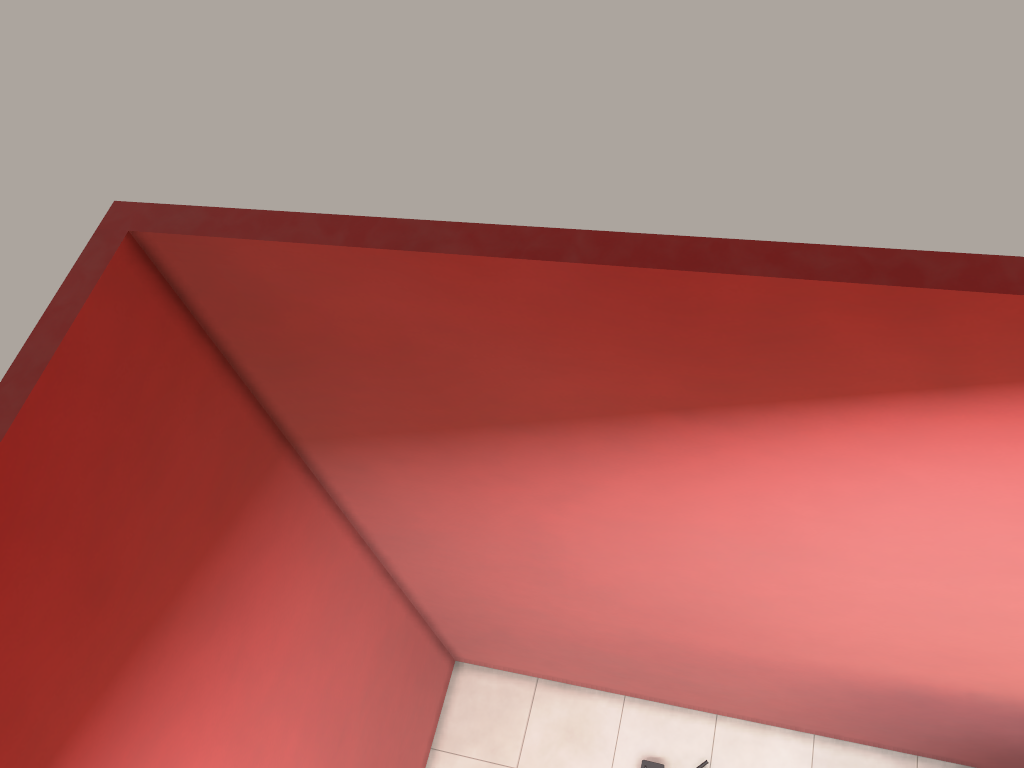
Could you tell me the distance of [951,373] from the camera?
124.8 cm

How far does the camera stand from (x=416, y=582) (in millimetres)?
2604

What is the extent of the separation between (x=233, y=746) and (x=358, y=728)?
25.43 inches

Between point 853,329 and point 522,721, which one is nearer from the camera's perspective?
point 853,329

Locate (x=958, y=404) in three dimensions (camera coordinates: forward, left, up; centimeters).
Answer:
(130.1, -62.5, -2.9)

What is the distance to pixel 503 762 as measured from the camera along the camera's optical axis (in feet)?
9.942

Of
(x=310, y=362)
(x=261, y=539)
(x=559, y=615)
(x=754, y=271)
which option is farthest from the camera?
(x=559, y=615)

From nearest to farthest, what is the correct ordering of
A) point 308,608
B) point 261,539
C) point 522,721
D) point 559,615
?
point 261,539 < point 308,608 < point 559,615 < point 522,721

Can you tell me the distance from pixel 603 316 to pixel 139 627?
95.3 cm

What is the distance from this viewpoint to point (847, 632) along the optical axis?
6.959 ft

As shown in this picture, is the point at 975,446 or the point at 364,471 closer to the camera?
the point at 975,446

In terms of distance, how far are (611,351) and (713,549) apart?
699 mm

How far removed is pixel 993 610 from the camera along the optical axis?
183.3 centimetres

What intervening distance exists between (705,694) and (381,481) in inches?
54.44

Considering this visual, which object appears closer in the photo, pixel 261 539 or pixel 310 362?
pixel 310 362

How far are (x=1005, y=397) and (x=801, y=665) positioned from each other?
1.332 metres

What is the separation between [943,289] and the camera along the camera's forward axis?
111.8 cm

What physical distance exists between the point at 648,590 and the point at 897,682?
695mm

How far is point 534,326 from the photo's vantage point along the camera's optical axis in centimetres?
139.8

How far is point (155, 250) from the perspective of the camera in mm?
1481

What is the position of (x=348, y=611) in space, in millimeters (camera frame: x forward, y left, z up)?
(2370, 417, -580)

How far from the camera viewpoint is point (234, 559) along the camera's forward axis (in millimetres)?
1840

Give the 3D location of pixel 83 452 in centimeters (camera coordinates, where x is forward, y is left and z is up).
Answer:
(141.1, 65.0, -10.4)
